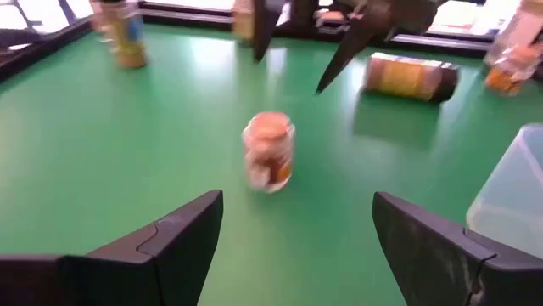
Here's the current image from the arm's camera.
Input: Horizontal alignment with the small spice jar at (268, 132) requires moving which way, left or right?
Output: Left
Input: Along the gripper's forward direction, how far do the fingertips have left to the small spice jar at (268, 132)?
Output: 9.8 cm
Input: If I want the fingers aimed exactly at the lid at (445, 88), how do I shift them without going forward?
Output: 19.4 cm to the right / 1.9 cm up
